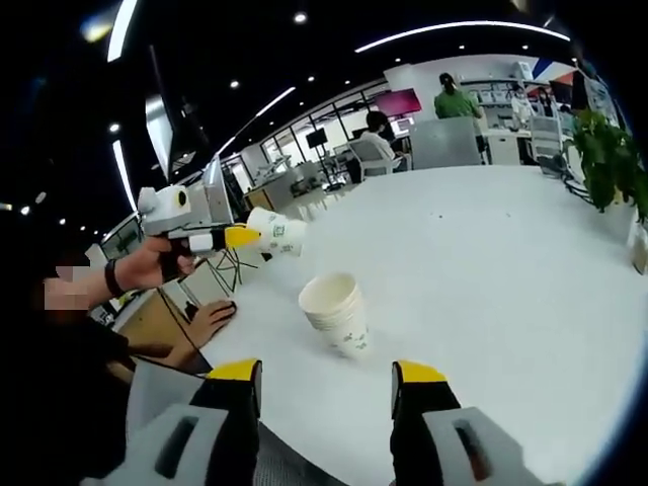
**To pick up the cup at (281, 233), how wide is it across?
A) 5.7 centimeters
B) 9.5 centimeters**
A

